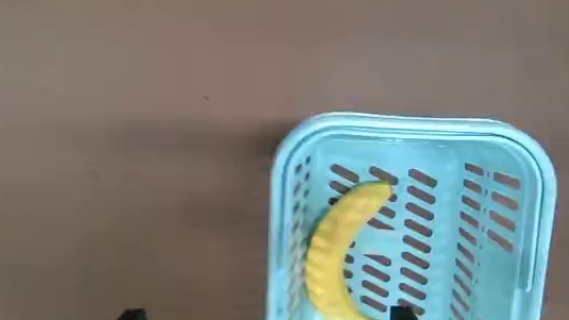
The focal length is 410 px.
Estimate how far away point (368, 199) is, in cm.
42.6
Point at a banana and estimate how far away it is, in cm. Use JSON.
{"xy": [347, 217], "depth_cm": 42.6}
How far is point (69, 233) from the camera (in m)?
0.47
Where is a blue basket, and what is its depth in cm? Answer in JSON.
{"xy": [455, 249], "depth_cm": 41.7}
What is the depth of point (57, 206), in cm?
47.1
